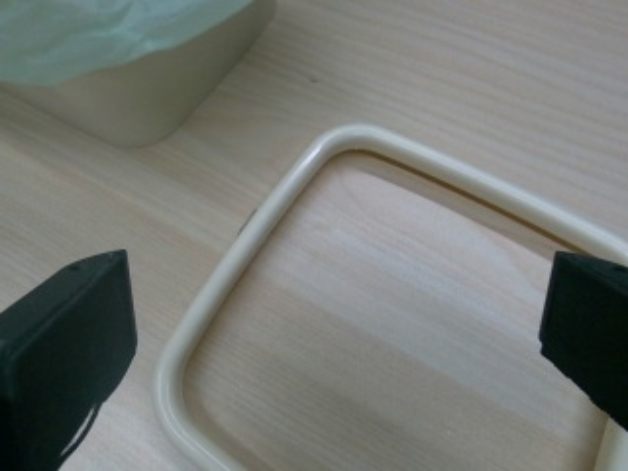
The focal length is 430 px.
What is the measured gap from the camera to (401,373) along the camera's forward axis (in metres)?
0.170

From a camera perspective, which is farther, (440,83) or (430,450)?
(440,83)

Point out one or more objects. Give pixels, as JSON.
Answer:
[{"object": "cream ring", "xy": [295, 185]}]

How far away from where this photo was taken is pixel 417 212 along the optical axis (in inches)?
7.89

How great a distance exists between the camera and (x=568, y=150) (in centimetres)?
21.7

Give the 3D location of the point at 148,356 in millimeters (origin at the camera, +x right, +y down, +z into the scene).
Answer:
(-67, 49, 170)

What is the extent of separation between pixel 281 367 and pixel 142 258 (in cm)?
7.9

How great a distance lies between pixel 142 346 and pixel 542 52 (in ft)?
0.853

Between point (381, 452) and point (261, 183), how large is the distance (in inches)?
4.96

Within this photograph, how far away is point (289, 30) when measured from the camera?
0.819 ft

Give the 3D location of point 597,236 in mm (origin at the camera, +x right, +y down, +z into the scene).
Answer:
(125, 0, 192)

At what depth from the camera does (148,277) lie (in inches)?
7.26

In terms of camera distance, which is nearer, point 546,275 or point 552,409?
point 552,409

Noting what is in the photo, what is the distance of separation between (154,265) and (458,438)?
0.142 metres

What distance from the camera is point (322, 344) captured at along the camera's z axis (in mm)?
174

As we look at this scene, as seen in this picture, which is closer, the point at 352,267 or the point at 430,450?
the point at 430,450

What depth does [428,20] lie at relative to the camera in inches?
10.02

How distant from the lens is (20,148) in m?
0.212
